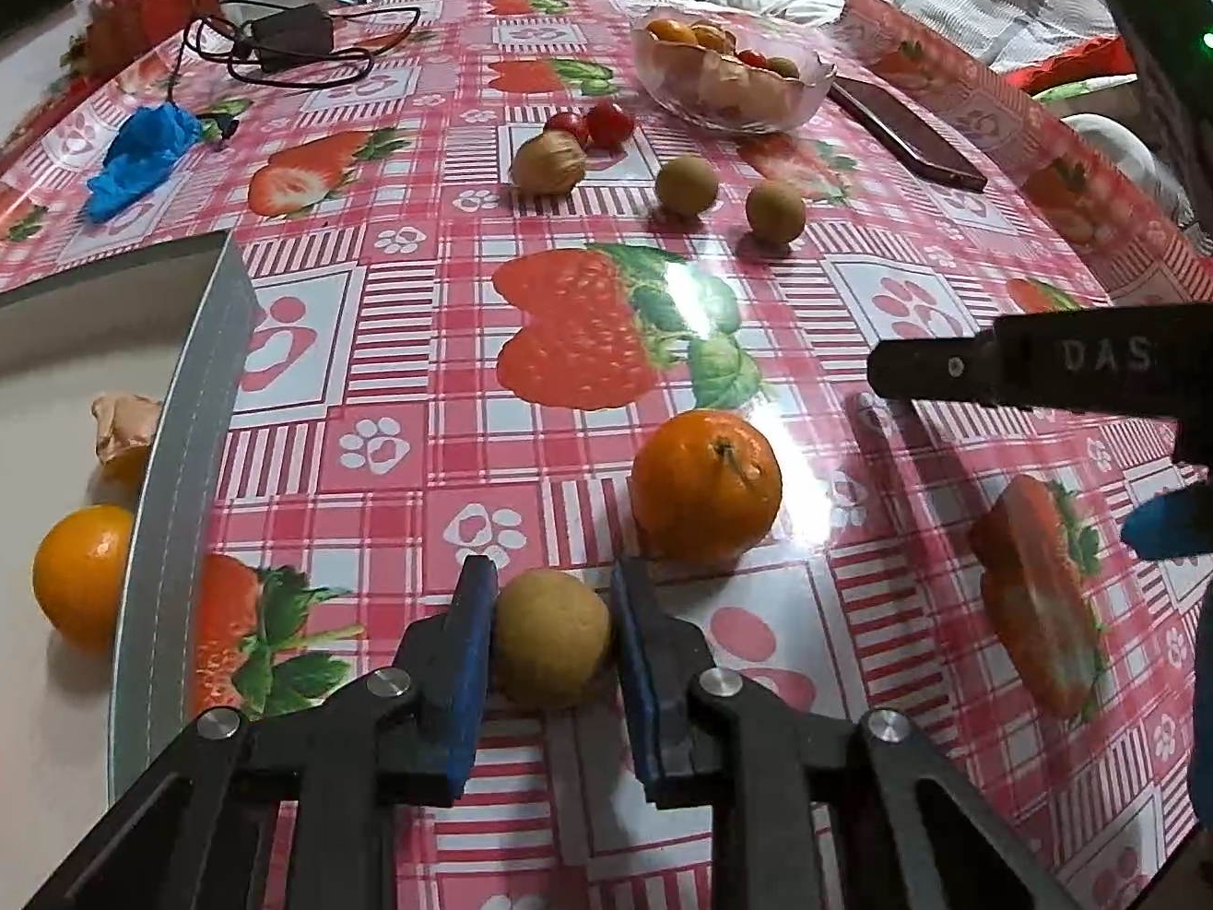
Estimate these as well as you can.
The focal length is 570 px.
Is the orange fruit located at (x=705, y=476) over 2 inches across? no
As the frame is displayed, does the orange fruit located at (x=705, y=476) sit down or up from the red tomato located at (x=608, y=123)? down
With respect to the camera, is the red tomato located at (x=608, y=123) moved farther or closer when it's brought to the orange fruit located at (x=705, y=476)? closer
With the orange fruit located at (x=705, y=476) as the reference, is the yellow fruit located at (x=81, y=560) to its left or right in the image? left
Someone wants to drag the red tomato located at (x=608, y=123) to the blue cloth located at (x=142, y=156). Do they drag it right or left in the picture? left
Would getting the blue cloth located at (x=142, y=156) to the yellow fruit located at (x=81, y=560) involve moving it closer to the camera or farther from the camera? closer
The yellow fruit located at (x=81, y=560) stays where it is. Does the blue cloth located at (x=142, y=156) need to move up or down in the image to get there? down
